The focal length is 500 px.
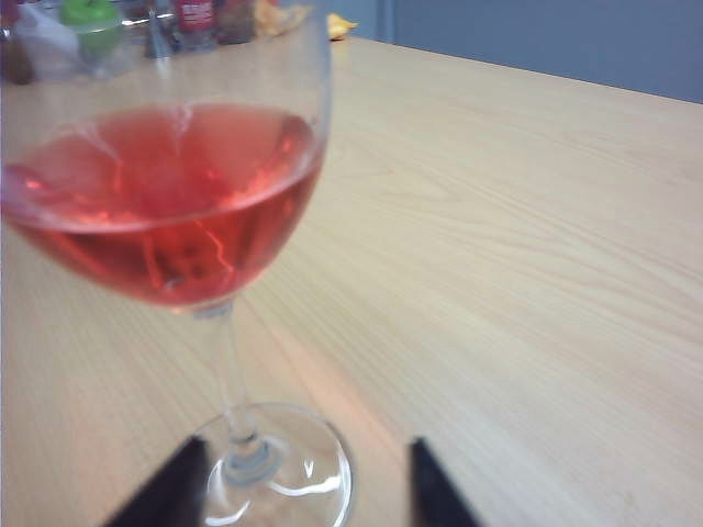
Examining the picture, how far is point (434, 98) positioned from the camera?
0.60 metres

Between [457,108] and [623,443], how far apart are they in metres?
0.44

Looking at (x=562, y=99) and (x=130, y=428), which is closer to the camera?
(x=130, y=428)

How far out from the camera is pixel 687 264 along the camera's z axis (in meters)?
0.29

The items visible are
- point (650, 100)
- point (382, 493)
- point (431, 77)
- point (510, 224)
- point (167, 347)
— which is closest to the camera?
point (382, 493)

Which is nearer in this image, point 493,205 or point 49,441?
point 49,441

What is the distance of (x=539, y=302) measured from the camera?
0.899ft

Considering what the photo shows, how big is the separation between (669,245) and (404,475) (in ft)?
0.76

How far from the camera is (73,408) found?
227 mm

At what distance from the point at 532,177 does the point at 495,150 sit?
63mm

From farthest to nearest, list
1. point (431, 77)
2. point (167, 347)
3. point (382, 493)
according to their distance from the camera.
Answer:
point (431, 77), point (167, 347), point (382, 493)

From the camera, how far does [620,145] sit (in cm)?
45.3

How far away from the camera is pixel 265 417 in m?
0.22

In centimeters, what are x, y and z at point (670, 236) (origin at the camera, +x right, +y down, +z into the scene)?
(20.0, -1.6, 32.1)

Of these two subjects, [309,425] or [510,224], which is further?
[510,224]

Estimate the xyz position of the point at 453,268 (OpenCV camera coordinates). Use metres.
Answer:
(0.058, 0.004, 0.305)

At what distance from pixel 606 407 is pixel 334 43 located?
0.86 metres

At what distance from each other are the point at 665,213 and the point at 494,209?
0.11 meters

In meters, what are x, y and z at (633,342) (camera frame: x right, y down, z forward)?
(0.134, 0.039, 0.244)

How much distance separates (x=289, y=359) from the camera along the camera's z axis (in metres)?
0.25

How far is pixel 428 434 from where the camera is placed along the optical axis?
20.6 cm

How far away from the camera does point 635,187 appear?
0.38 metres

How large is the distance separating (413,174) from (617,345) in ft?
0.76
